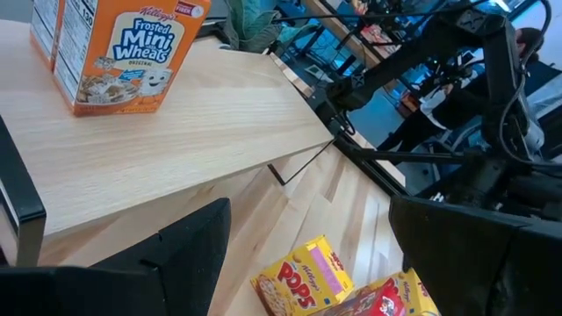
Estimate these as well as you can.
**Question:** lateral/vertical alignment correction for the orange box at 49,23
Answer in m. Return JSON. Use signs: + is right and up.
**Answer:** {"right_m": -0.183, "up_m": 0.080}

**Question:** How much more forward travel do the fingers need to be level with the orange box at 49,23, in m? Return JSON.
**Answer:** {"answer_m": 0.132}

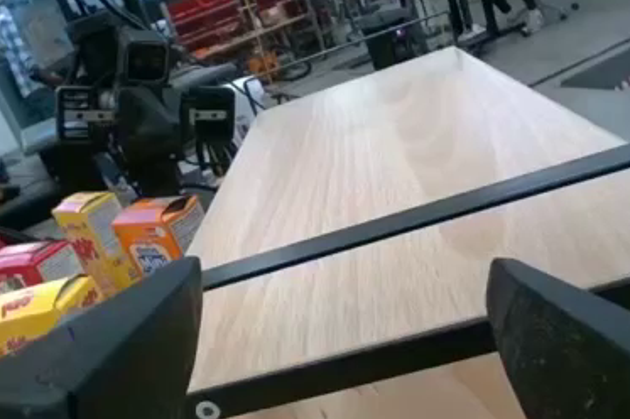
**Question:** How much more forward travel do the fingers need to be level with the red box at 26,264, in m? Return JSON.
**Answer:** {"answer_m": 0.313}

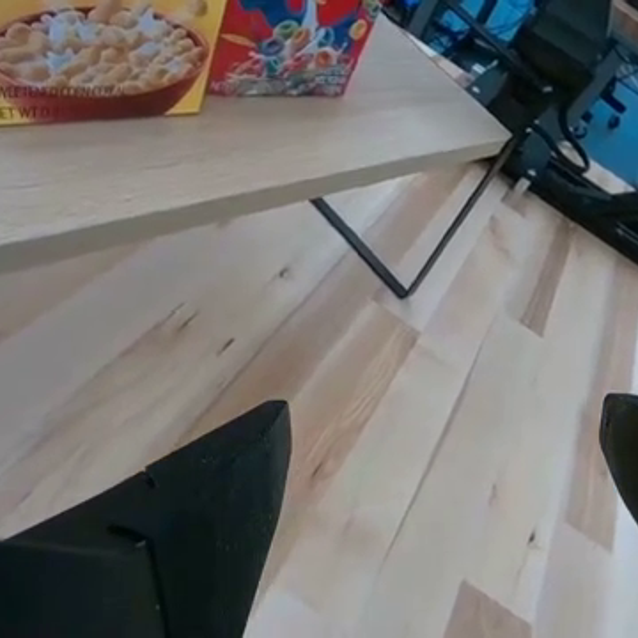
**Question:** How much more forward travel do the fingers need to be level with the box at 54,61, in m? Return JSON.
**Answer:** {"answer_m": 0.084}

